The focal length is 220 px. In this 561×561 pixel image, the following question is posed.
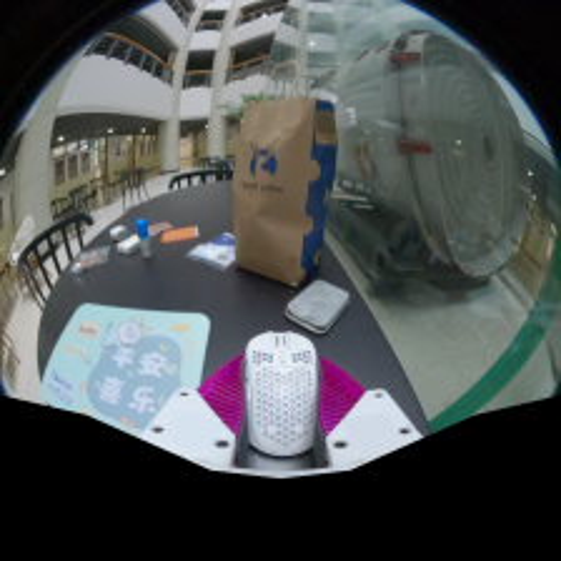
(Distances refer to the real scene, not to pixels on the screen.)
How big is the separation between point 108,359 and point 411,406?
0.370 m

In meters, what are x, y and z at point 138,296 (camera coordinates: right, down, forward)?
(-0.235, 0.028, 0.308)

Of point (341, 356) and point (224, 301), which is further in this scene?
point (224, 301)

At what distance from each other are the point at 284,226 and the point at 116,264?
0.384m

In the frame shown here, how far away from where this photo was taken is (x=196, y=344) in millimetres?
246

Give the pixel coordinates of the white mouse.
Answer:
(281,394)

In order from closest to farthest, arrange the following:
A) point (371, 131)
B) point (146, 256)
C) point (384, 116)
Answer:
point (384, 116) → point (371, 131) → point (146, 256)

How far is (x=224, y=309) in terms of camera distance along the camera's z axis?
30.4cm

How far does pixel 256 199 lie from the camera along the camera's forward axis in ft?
0.990

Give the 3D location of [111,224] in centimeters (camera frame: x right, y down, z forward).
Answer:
(-62.7, -20.5, 60.6)

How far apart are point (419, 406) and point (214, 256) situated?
42.3 cm

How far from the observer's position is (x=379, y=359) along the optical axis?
242 millimetres

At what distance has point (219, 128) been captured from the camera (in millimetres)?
5939

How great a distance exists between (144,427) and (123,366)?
8.7 centimetres

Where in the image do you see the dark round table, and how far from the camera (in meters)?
(201, 301), 0.314 meters

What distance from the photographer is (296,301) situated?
30.6 centimetres

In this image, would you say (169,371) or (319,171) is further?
(319,171)

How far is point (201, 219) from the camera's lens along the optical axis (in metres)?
0.620

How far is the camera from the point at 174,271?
14.83 inches
